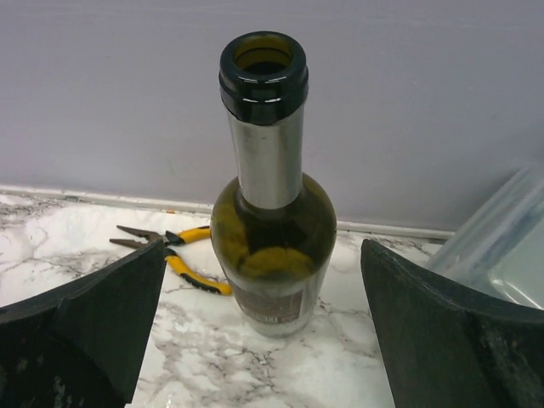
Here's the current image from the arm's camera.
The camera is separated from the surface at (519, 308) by 7.4 cm.
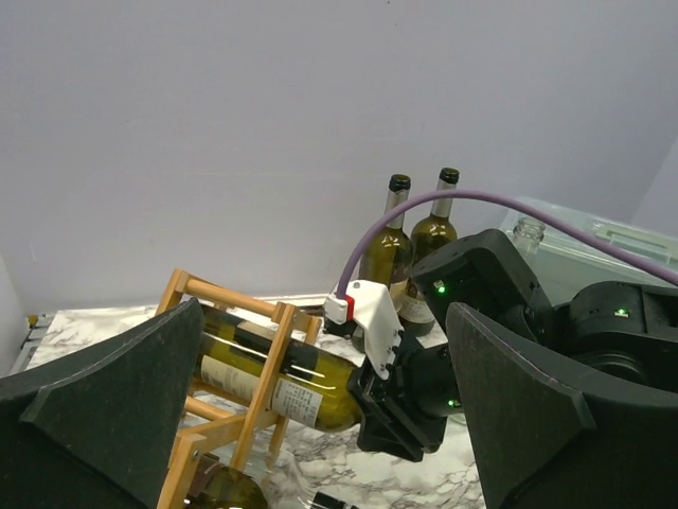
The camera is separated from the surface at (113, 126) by 58.1 cm.
